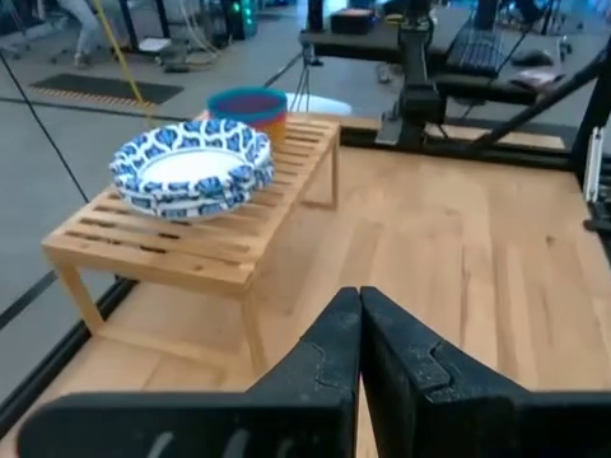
Input: Guess how far pixel <391, 281> is from the lens.
Output: 63.7 centimeters
Input: Tell me which of pixel <418, 243> and pixel <200, 337> sits nearer to the lens.
Output: pixel <200, 337>
Input: How far is pixel <121, 126> from me, looking through this camera?
Output: 298.2 centimeters
